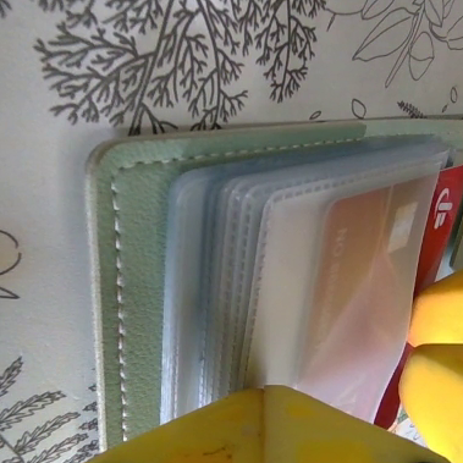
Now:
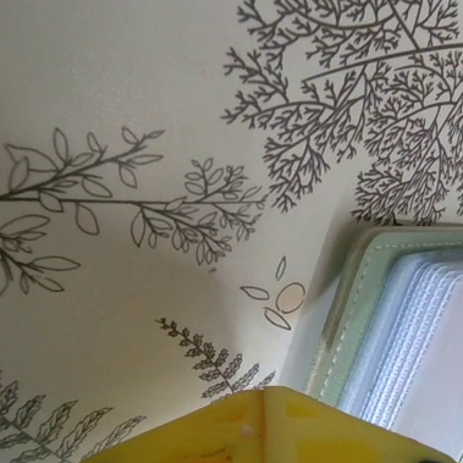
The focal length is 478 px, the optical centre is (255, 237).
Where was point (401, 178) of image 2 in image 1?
[135, 49]
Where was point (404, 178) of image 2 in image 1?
[143, 48]
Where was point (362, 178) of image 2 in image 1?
[47, 51]
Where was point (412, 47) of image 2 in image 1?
out of view
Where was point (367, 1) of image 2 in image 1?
out of view
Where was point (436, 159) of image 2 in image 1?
[196, 14]
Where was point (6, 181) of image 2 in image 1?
out of view
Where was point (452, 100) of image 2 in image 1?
out of view
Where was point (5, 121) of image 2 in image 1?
out of view
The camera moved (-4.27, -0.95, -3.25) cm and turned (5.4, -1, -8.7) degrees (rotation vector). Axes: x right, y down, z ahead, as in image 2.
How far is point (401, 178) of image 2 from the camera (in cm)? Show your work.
Match in image 1: (135, 49)
Lens distortion: small
Corrected for the turn = (135, 49) rotated by (-5.4, 1, 8.7) degrees = (173, 85)
Parallax in x = 173 - 401 = -228 px
Pixels from centre = 173 - 255 = -82 px
Depth = (focal length * move right - pixels from centre * move ahead) / parallax = (478 * (-4.27) - (-82) * (-3.25)) / (-228) = (-2041.06 - 266.5) / (-228) = -2307.56 / (-228) = 10.1 cm
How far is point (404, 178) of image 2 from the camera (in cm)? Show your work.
Match in image 1: (143, 48)
Lens distortion: small
Corrected for the turn = (143, 48) rotated by (-5.4, 1, 8.7) degrees = (181, 85)
Parallax in x = 181 - 404 = -223 px
Pixels from centre = 181 - 255 = -74 px
Depth = (focal length * move right - pixels from centre * move ahead) / parallax = (478 * (-4.27) - (-74) * (-3.25)) / (-223) = (-2041.06 - 240.5) / (-223) = -2281.56 / (-223) = 10.2 cm
